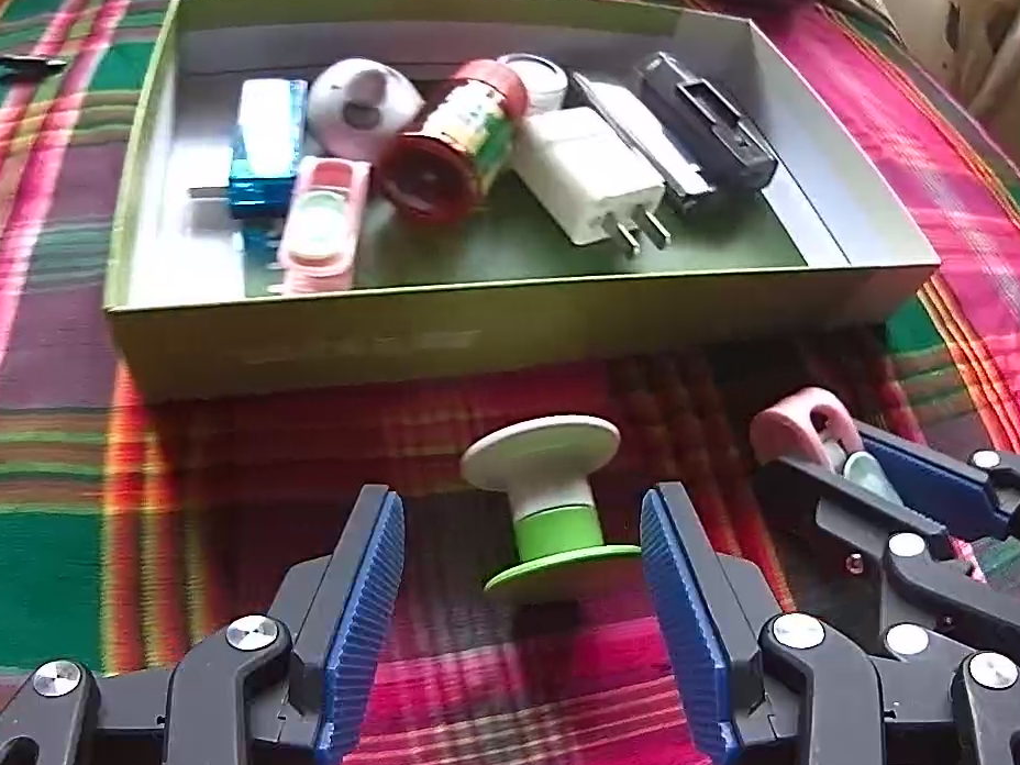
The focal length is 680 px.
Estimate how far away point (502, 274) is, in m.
0.196
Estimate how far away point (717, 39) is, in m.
0.277
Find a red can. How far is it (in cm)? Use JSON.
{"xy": [436, 173], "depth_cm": 18.3}
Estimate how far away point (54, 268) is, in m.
0.164
